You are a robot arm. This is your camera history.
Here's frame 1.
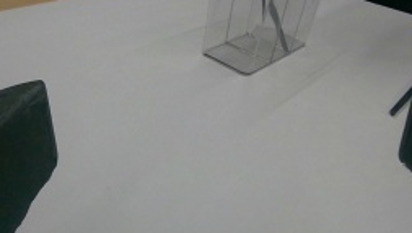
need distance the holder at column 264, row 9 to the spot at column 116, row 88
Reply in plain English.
The vector from the holder at column 264, row 9 to the spot at column 116, row 88 has a length of 0.145 m.
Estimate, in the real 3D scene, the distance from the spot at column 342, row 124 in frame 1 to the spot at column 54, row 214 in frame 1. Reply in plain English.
Between the spot at column 342, row 124 in frame 1 and the spot at column 54, row 214 in frame 1, the distance is 0.225 m.
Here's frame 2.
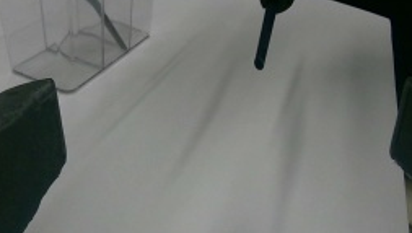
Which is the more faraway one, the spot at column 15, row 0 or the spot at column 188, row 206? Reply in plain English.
Between the spot at column 15, row 0 and the spot at column 188, row 206, the one lying at greater depth is the spot at column 15, row 0.
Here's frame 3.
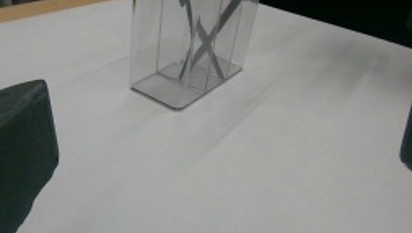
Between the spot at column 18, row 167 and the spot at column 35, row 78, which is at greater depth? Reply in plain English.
Depth comparison of the spot at column 18, row 167 and the spot at column 35, row 78: the farther is the spot at column 35, row 78.
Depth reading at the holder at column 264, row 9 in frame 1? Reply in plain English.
The holder at column 264, row 9 in frame 1 is at a depth of 0.308 m.
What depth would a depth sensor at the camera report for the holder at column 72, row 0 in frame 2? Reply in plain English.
The image puts the holder at column 72, row 0 in frame 2 at a depth of 0.231 m.
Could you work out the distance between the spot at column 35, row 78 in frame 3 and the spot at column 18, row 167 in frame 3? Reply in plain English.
The distance separating the spot at column 35, row 78 in frame 3 and the spot at column 18, row 167 in frame 3 is roughly 0.284 m.
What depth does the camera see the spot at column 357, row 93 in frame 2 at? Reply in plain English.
As far as I can tell, the spot at column 357, row 93 in frame 2 is 0.333 m from the camera.
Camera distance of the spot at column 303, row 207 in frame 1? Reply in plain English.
In camera coordinates, the spot at column 303, row 207 in frame 1 has a depth of 0.215 m.
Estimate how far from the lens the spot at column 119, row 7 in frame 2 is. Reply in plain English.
The spot at column 119, row 7 in frame 2 lies at roughly 0.282 m from the camera.
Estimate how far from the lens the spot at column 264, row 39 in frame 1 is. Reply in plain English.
From where the picture was taken, the spot at column 264, row 39 in frame 1 is about 0.331 m away.
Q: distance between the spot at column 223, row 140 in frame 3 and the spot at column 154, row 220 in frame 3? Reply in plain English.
The distance separating the spot at column 223, row 140 in frame 3 and the spot at column 154, row 220 in frame 3 is roughly 0.096 m.
